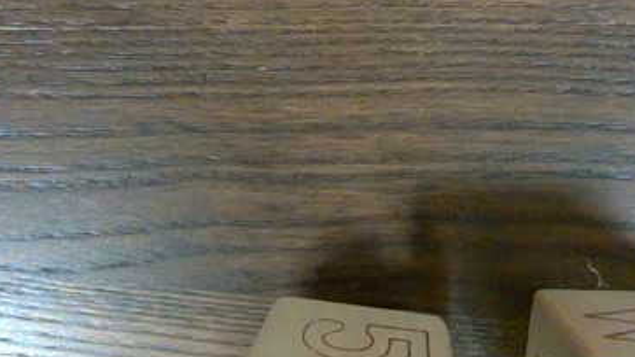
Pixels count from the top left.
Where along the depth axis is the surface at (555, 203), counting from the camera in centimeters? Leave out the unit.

10.0

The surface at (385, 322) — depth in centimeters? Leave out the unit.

9.2

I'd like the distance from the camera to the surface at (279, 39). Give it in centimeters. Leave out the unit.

9.8

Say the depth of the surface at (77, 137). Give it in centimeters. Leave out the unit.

10.3

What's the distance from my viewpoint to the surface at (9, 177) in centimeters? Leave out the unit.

10.6

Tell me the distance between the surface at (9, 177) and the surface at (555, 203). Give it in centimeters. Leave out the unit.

10.0

